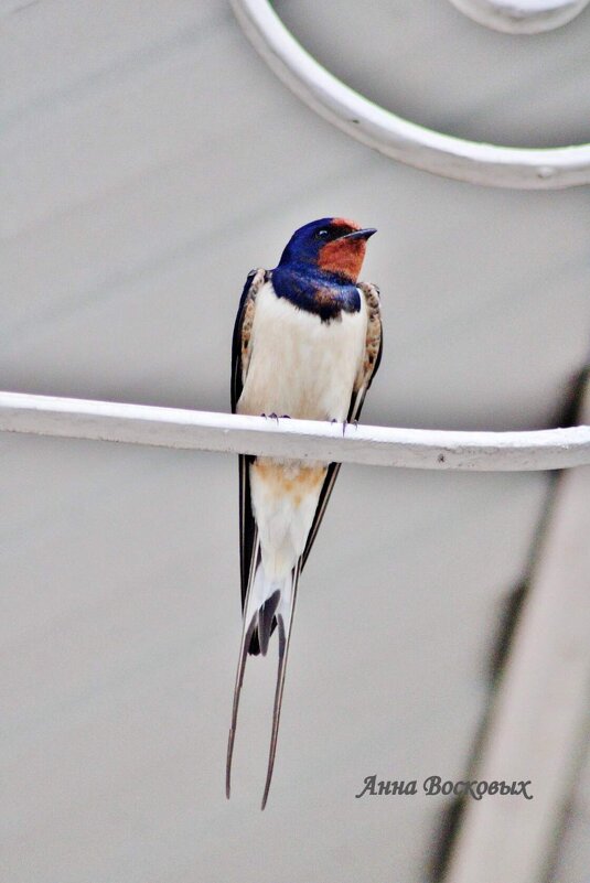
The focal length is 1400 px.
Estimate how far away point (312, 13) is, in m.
0.41
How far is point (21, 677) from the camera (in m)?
0.46
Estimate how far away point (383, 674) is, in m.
0.48
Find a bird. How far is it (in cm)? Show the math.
Position in the image: (297, 380)
Edge pixels: (226, 795), (328, 217)
Apparent size = √((328 − 226)² + (795 − 217)²) = 587 px
Physical size ≈ 18.3 cm
Distance = focal length × physical size ÷ apparent size = 1400 × 18.3 ÷ 587 = 43.6 cm
